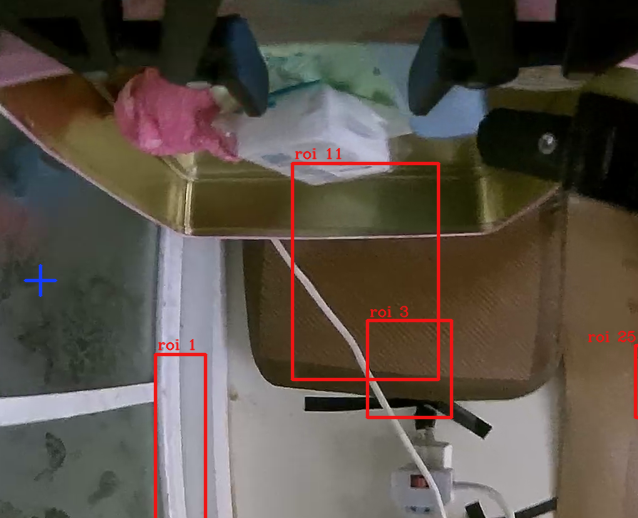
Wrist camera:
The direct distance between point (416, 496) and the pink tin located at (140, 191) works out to three hundred ninety-three millimetres.
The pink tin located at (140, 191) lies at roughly three hundred thirty-one millimetres from the camera.
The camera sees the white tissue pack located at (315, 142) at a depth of two hundred thirty millimetres.
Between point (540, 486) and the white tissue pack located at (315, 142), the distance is four hundred eighty-two millimetres.
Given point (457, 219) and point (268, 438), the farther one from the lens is point (268, 438).
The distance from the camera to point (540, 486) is four hundred fifty-nine millimetres.
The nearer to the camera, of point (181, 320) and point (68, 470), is point (68, 470).
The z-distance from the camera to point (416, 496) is four hundred thirty-two millimetres.
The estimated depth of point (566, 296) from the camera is four hundred seventy-three millimetres.
